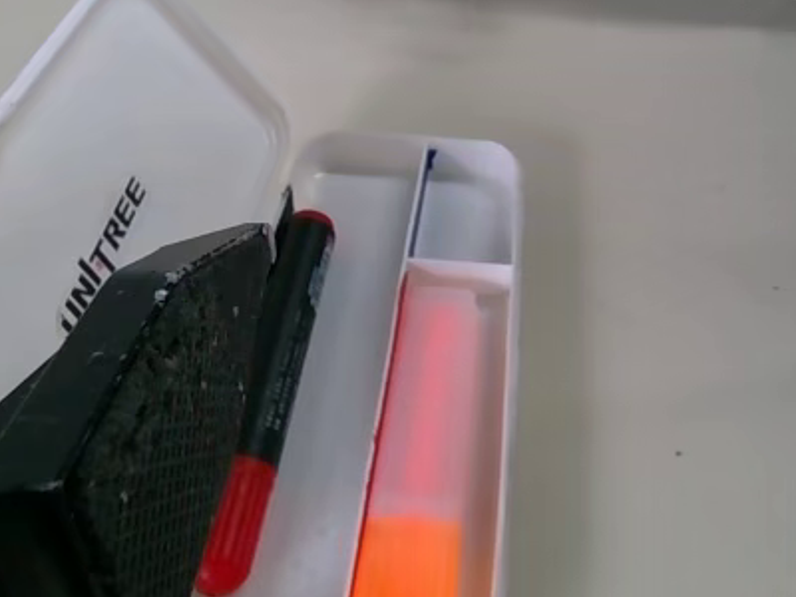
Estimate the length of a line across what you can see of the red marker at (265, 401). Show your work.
True span ~ 12.1 cm
Edge pixels: (218, 596), (312, 211)
Apparent span = sqrt((312 - 218)**2 + (596 - 211)**2) = 396 px
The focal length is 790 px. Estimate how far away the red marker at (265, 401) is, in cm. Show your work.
Depth = focal length * true span / apparent span = 790 * 12.1 / 396 = 24.1 cm
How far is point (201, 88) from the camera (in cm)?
26.8
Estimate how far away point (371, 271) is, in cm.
27.9
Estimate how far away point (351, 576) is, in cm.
19.5
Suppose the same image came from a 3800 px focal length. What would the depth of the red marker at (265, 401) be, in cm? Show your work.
Depth = focal length * true span / apparent span = 3800 * 12.1 / 396 = 116.1 cm
